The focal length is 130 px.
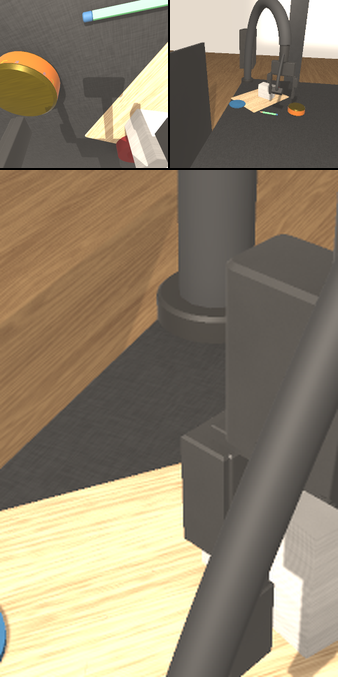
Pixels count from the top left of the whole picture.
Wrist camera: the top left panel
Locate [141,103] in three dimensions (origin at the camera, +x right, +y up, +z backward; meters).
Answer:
(0.093, -0.033, -0.206)

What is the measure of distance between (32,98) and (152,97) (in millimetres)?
174

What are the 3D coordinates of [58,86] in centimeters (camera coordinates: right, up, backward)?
(-3.2, -0.4, -15.5)

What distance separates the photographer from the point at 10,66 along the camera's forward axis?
0.395 feet

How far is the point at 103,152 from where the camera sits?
13.08 inches

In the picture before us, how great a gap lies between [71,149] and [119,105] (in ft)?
0.66

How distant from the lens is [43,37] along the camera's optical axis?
13.7 centimetres

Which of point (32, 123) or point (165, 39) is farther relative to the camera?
point (32, 123)

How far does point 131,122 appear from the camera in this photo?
0.732 feet

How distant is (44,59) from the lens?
0.486 ft

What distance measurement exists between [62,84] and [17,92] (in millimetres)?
60

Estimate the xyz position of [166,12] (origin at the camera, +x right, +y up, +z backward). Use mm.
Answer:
(77, 67, -124)

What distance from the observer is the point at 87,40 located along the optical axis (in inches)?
5.48

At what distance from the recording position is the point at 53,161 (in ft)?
1.24

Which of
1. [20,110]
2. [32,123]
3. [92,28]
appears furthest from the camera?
[32,123]

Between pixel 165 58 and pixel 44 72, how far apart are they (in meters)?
0.14

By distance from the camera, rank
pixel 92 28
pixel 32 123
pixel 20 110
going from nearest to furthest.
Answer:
pixel 92 28 → pixel 20 110 → pixel 32 123

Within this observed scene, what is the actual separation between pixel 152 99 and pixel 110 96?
66 millimetres

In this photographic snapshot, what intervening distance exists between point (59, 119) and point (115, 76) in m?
0.13

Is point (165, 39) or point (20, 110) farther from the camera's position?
point (20, 110)

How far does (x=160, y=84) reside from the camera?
7.06 inches

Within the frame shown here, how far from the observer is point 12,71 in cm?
12.2
